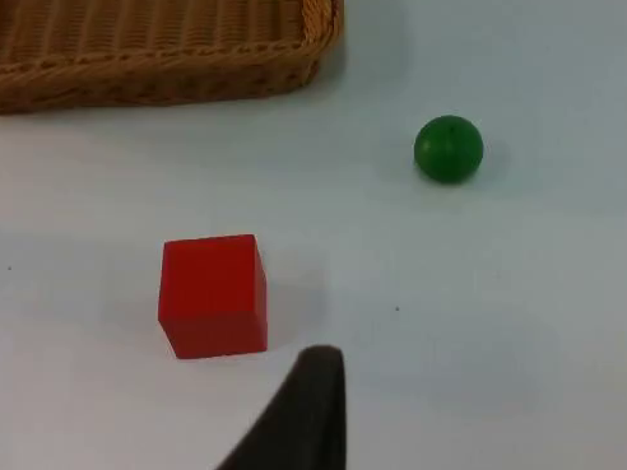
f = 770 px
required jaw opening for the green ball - 4.5 cm
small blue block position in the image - Not found
